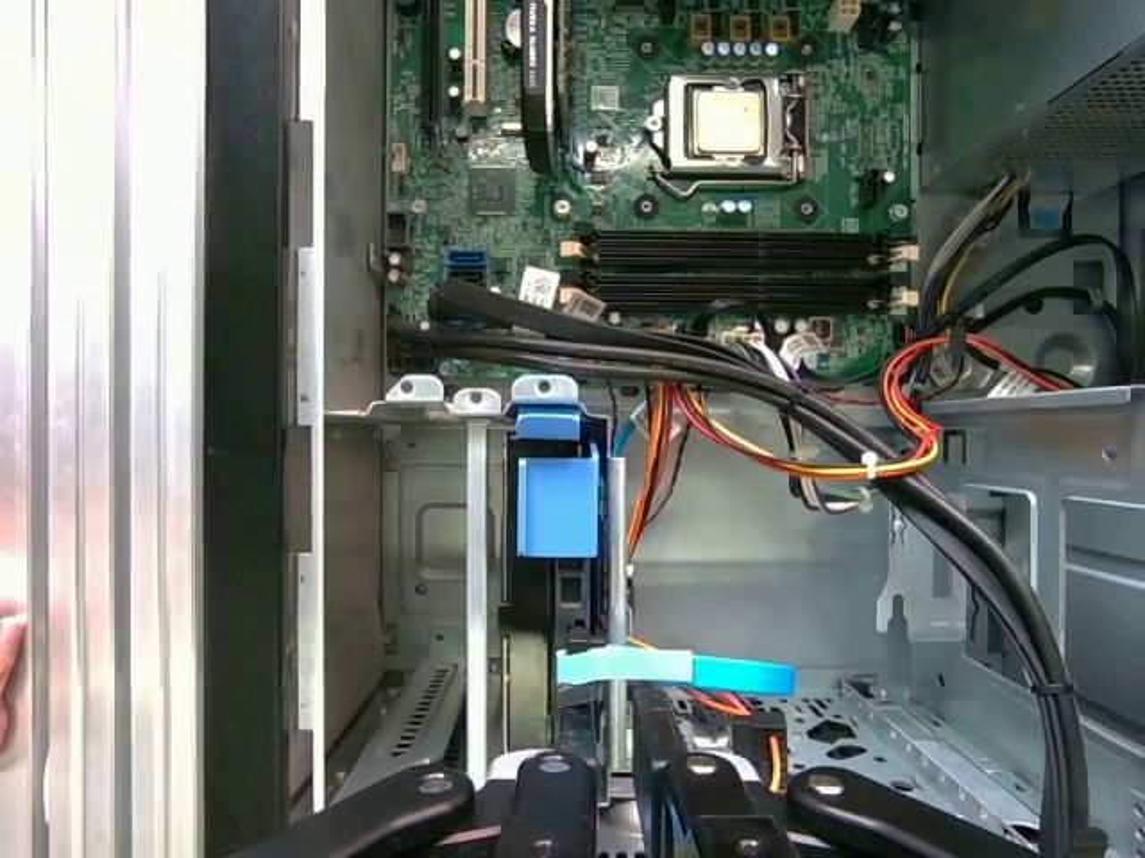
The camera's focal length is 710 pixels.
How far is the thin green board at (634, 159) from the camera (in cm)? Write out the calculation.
True size ≈ 23.7 cm
Edges: (407, 159), (909, 159)
Apparent size = 909 - 407 = 502 px
Distance = focal length · true size / apparent size = 710 · 23.7 / 502 = 33.5 cm
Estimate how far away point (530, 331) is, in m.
0.262
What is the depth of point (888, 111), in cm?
33.2
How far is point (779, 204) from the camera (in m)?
0.330
